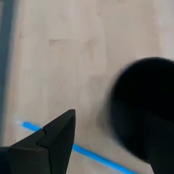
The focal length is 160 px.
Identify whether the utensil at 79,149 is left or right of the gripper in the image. left
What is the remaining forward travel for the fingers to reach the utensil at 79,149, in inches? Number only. 3.0
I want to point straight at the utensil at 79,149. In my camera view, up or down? down
